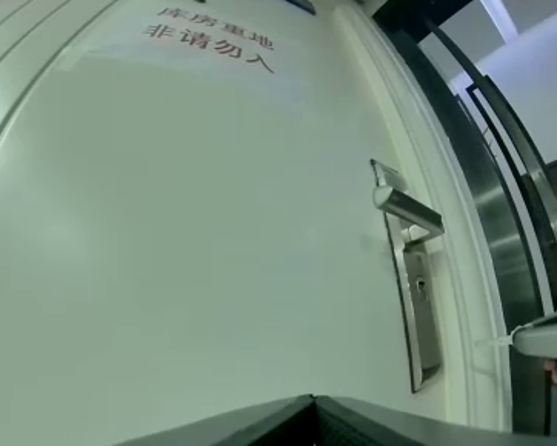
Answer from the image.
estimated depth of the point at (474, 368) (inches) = 9
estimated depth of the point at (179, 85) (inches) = 10
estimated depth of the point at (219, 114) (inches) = 10
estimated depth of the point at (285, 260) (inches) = 8
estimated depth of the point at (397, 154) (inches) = 16
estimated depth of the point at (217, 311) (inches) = 6
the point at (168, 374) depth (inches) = 5
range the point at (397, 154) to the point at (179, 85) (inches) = 15
